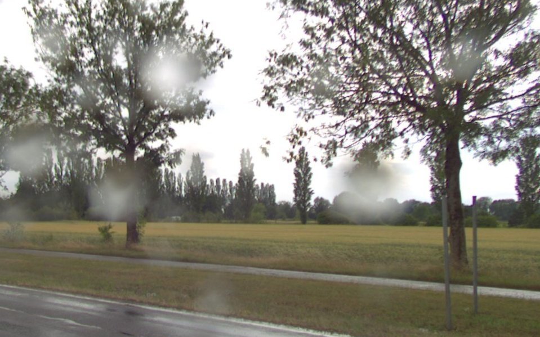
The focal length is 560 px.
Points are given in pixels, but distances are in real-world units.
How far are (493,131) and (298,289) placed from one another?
8.22m

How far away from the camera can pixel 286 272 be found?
17.5 meters

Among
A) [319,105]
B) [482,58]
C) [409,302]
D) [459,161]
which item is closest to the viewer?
[409,302]

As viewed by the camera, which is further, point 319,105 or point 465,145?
point 465,145

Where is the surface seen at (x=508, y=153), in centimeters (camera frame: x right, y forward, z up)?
(664, 1768, 36)

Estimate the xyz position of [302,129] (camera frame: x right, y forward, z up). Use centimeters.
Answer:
(85, 1664, 109)

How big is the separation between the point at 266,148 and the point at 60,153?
9335 millimetres

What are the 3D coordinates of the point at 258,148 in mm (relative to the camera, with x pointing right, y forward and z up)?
(-395, 17898, 593)

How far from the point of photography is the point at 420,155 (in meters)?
19.5

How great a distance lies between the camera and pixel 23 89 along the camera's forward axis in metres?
29.5

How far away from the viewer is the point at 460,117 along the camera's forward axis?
14.4 m

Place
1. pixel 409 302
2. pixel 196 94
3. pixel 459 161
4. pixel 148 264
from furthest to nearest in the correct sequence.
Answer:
pixel 196 94 > pixel 148 264 > pixel 459 161 > pixel 409 302

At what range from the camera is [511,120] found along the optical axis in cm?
1683

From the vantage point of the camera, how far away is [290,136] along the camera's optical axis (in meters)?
18.0

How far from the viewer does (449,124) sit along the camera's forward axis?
14.8 metres

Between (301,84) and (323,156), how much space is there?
2163 mm

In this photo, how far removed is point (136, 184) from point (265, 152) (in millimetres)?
7734

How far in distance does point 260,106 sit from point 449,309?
859 cm

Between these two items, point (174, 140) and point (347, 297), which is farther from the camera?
point (174, 140)

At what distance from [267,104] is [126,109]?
9.31m

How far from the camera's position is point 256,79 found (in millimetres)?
15590

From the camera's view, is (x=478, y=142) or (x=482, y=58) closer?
(x=482, y=58)

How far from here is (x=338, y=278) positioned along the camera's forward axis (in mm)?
15889
